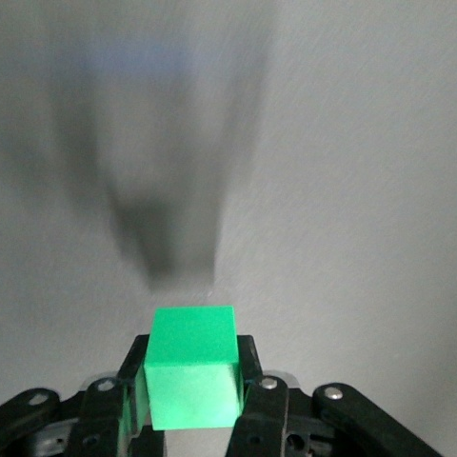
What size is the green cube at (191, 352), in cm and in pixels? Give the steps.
Real size ≈ 4.7 cm
Opposite edges: (190, 306), (195, 427)
Apparent size = √((195 - 190)² + (427 - 306)²) = 121 px
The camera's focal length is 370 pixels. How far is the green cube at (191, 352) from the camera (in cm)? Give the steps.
Depth = focal length · real size / apparent size = 370 · 4.7 / 121 = 14.4 cm
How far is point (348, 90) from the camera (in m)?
0.158
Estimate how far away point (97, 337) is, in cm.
20.7
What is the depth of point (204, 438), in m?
0.258
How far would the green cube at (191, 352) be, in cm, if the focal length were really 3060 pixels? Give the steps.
Depth = focal length · real size / apparent size = 3060 · 4.7 / 121 = 118.9 cm
